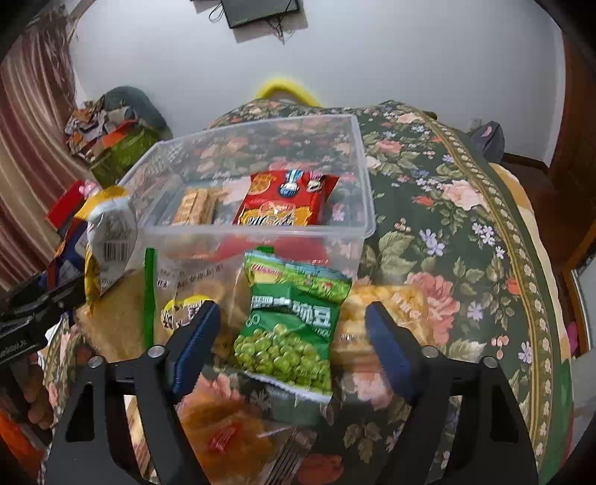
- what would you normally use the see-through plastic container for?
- it's normally used for storing and carrying things.
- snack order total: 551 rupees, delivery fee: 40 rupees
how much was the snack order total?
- the snack order total was 551 rupees.
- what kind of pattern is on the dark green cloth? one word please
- floral
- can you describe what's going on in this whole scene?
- a black gripper is reaching toward a bunch of snack packets on a cloth-covered surface in a room. some of the packets are in a clear plastic container and others lie in front of it. there's a striped curtain on the left and a pale wall at the back.
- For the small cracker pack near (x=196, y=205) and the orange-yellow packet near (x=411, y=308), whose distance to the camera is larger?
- The small cracker pack.
